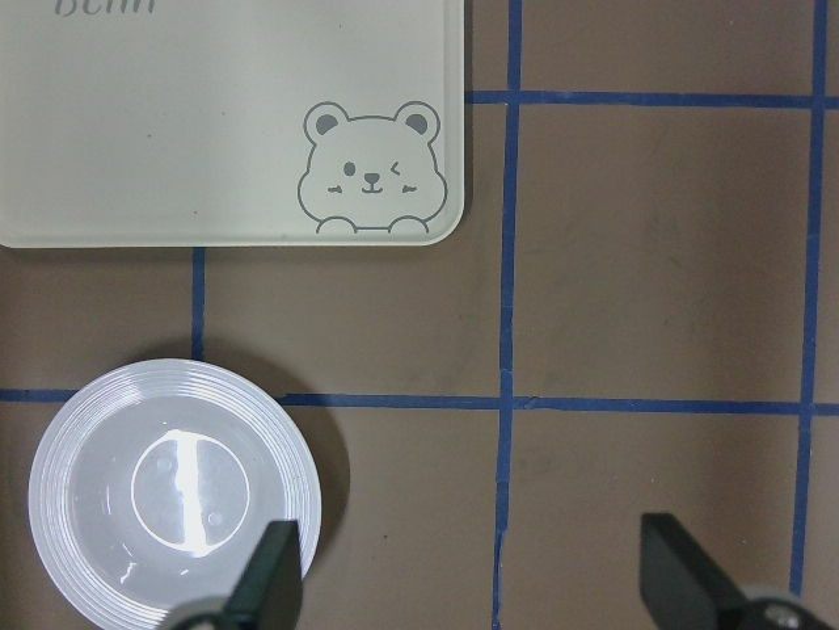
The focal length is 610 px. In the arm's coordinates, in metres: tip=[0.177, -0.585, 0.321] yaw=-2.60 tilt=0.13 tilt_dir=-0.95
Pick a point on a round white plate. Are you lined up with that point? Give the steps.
Round white plate: at (164, 469)
Where the gripper would land: (443, 396)
Error right in the picture ~ -0.221 m
Error up in the picture ~ -0.054 m
Picture right, in the arm's axes = (cos(yaw), sin(yaw)) = (cos(-2.60), sin(-2.60)) = (-0.857, -0.516)
Picture up, in the arm's axes = (-sin(yaw), cos(yaw)) = (0.516, -0.857)
Move = error right * picture right + error up * picture up = -0.221 * (-0.857, -0.516) + (-0.054) * (0.516, -0.857) = (0.162, 0.160) m
New position = tip + move = (0.177, -0.585) + (0.162, 0.160) = (0.339, -0.425) m
Distance to move = sqrt(0.162**2 + 0.160**2) = 0.228 m
Lined up (within 0.02 m)? 0.228 >= 0.02, so no
